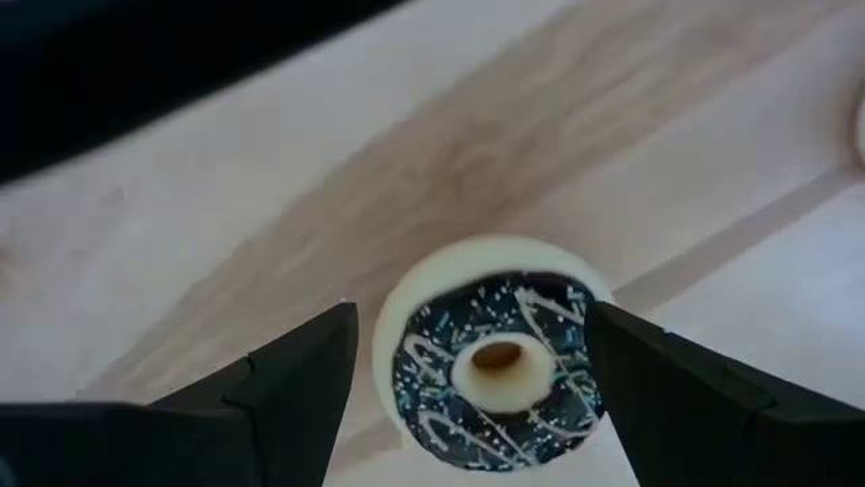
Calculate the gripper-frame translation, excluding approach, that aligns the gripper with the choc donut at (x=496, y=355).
Right by 0.4 inches, down by 1.0 inches

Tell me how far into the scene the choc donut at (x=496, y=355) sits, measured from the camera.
Roughly 5.6 inches

